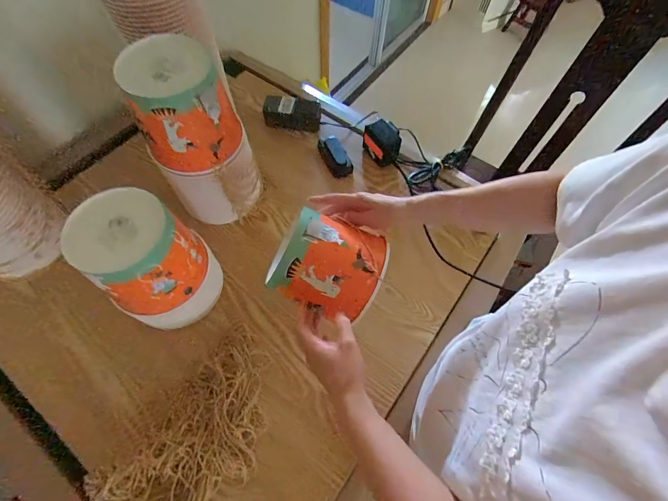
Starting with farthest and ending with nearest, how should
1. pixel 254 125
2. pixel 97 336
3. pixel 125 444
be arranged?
1. pixel 254 125
2. pixel 97 336
3. pixel 125 444

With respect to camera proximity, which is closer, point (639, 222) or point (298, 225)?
point (639, 222)

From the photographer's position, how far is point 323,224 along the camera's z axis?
46.8cm

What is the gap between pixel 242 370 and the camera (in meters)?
0.546

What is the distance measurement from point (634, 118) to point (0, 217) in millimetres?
1553

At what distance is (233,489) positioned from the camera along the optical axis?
0.482 meters

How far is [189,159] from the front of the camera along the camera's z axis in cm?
52.1

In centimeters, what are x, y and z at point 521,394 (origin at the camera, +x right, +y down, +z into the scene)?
(15.5, 11.8, 27.5)

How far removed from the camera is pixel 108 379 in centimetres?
54.9

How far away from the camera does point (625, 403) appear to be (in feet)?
0.661

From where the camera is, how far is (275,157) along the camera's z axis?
741mm

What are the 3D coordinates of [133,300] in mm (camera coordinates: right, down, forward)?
(-286, 72, 475)

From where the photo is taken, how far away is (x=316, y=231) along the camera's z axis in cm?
45.5

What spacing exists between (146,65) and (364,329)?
52.0 centimetres

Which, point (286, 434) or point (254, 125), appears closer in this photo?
point (286, 434)

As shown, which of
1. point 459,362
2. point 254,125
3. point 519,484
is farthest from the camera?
point 254,125

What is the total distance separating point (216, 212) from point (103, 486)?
568 millimetres

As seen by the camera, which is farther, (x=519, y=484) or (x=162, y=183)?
(x=162, y=183)

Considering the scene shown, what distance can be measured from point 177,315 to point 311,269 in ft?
0.932

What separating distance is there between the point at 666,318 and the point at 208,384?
21.29 inches

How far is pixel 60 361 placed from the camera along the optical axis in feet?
1.832

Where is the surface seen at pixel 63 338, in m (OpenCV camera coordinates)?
(-0.463, 0.151, 0.572)

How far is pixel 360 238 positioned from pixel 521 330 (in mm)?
245
